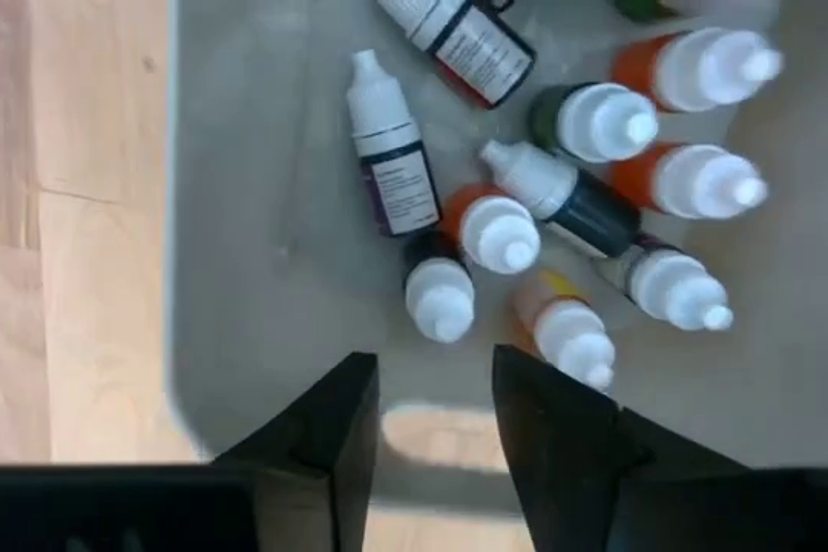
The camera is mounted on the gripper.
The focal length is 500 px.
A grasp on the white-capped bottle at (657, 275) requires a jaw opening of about 0.017 m.
